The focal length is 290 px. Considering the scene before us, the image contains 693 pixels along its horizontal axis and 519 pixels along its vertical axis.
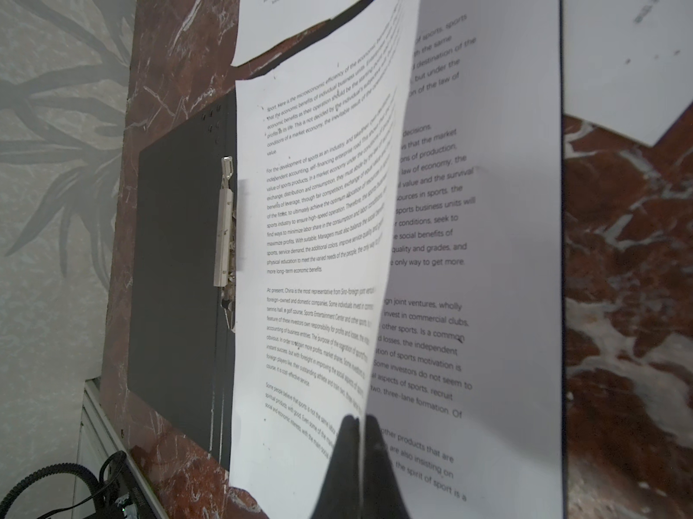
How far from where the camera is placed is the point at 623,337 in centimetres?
9.8

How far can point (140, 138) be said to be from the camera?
1.423ft

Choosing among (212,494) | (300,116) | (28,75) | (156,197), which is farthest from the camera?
(28,75)

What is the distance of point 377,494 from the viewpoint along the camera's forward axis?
6.2cm

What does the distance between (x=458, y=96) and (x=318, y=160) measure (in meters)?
0.09

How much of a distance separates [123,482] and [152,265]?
0.26 m

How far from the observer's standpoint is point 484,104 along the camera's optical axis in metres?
0.13

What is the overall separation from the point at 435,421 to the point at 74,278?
657mm

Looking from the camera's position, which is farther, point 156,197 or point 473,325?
point 156,197

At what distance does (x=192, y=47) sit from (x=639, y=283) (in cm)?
43.2

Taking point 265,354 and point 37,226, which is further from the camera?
point 37,226

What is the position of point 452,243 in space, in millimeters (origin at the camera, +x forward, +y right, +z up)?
(135, 49, 7)

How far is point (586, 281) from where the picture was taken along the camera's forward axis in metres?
0.11

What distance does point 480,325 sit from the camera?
0.12m

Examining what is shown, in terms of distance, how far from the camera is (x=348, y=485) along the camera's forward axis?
65 mm

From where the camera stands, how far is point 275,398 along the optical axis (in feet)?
0.69

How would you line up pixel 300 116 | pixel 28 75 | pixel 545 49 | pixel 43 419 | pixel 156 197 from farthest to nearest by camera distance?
pixel 43 419
pixel 28 75
pixel 156 197
pixel 300 116
pixel 545 49

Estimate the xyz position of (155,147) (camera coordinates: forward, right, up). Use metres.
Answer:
(0.391, -0.248, 0.137)

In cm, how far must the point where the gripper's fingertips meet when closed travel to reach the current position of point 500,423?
6.7

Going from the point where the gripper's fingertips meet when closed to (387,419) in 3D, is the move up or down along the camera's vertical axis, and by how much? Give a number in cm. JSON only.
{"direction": "down", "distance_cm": 2.7}

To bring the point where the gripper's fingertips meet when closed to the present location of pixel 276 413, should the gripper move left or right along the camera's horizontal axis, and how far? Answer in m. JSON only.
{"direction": "left", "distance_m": 0.052}

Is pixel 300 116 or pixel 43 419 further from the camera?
pixel 43 419

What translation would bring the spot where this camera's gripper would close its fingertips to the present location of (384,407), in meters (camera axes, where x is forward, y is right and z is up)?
(0.059, 0.018, -0.022)

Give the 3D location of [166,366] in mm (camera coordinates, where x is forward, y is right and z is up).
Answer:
(332, -199, -111)

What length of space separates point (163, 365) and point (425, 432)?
1.041 feet

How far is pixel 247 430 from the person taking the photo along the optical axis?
9.03 inches

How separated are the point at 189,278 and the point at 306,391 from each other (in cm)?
18.8
